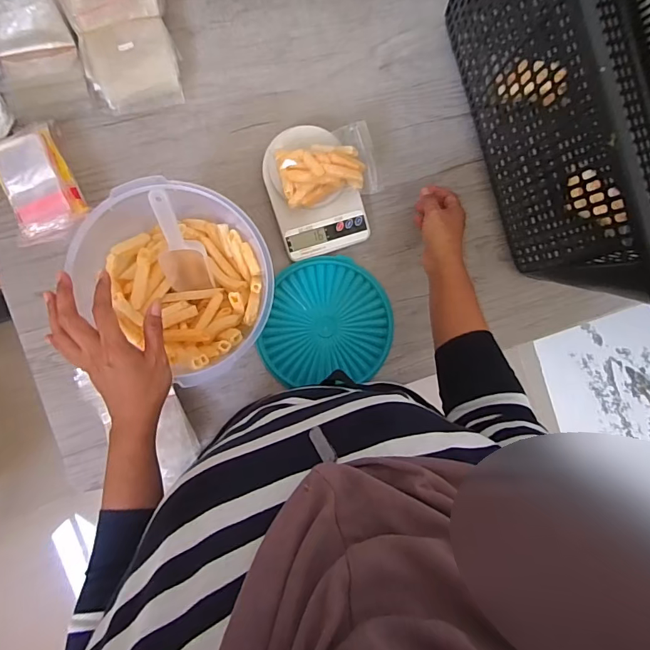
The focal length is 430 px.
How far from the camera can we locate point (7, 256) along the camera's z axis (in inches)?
24.01

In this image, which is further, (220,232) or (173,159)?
(173,159)

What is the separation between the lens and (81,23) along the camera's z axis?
0.561 metres

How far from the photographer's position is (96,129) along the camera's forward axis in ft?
2.016

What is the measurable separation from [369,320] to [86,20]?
21.86 inches

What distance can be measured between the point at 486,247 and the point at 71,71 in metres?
0.647

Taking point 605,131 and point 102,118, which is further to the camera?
point 102,118

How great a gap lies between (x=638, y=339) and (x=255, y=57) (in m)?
0.999

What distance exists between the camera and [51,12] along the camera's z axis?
1.830 ft

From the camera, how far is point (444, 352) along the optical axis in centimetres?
54.3

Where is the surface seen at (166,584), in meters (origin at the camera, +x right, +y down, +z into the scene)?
(-0.091, 0.149, 0.248)

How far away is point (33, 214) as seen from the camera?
0.567 metres

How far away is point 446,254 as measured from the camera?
54.3cm

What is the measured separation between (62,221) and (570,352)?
49.91 inches

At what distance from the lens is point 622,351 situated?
105.8 centimetres

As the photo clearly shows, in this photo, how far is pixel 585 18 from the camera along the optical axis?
37.0cm

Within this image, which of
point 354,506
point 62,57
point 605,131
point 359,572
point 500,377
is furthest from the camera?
point 62,57

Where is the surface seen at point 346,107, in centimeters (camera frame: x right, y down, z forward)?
(3.3, -33.3, 65.8)

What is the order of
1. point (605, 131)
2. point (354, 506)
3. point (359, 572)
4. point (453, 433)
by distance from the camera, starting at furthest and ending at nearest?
point (605, 131) > point (453, 433) > point (354, 506) > point (359, 572)

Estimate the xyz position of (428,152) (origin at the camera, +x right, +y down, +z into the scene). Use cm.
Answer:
(16.4, -27.3, 68.1)

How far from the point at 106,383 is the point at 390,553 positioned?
0.327m

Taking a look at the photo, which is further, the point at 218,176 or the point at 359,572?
the point at 218,176

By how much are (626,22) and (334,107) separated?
499 mm
